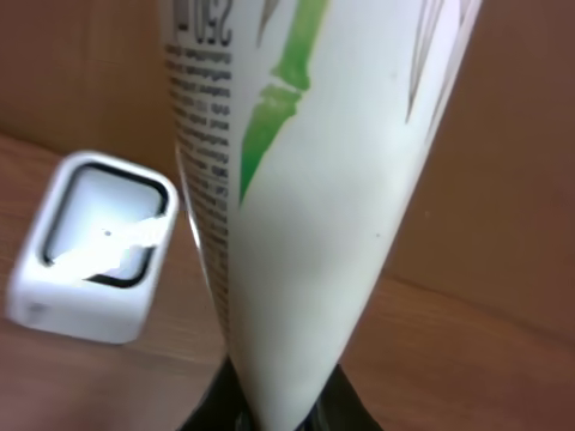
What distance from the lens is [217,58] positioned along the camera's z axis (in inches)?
2.15

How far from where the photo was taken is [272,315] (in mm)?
64

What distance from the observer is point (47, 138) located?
380 mm

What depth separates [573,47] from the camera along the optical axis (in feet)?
0.88

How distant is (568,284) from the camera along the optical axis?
1.626 ft

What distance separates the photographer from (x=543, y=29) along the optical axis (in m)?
0.26

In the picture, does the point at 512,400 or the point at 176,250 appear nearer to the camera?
the point at 176,250

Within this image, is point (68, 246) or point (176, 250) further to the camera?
point (176, 250)

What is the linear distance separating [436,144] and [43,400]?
0.37 m

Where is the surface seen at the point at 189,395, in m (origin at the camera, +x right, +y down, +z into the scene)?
(-0.080, 0.148, 0.316)

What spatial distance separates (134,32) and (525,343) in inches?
23.18

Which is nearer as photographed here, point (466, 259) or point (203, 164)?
point (203, 164)

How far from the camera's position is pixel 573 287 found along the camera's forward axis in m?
0.50

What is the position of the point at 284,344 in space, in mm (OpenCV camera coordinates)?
(-1, 22, 65)

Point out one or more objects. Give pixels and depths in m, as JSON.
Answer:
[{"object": "scanner", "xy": [91, 244], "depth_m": 0.275}, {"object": "white tube", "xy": [307, 180], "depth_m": 0.057}]

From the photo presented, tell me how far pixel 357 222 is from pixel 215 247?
0.95 inches

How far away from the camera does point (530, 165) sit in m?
0.35

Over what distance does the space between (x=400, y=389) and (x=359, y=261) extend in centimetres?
39.6
